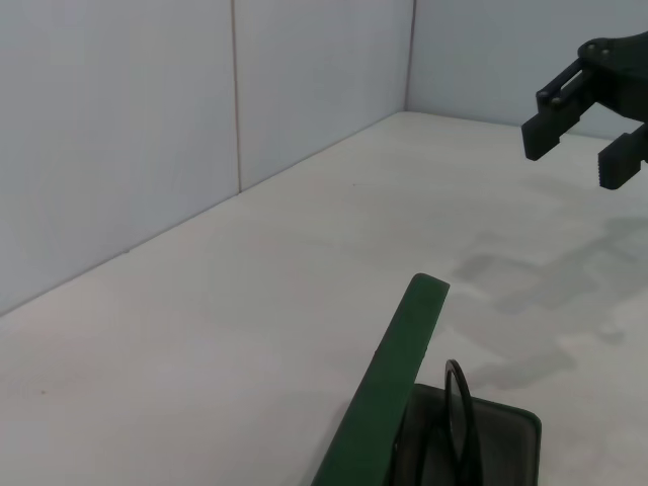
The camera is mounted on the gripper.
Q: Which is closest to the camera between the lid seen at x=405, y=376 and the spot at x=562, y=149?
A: the lid seen at x=405, y=376
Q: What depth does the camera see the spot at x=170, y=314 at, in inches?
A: approximately 14.8 in
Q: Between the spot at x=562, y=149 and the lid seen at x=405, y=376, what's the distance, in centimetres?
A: approximately 56.8 cm
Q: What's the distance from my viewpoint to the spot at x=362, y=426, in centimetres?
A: approximately 19.1 cm
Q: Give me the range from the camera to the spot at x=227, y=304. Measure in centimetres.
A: approximately 38.8 cm
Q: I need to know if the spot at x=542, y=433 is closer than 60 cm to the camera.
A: yes
